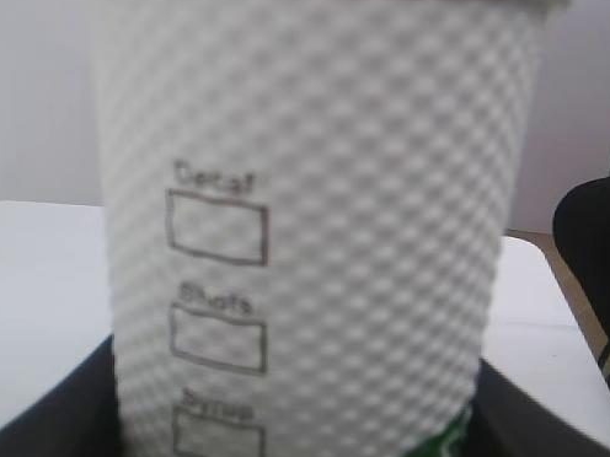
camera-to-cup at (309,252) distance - 3 inches
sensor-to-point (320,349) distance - 3 inches
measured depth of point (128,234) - 3 inches
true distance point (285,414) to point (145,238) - 1 inch
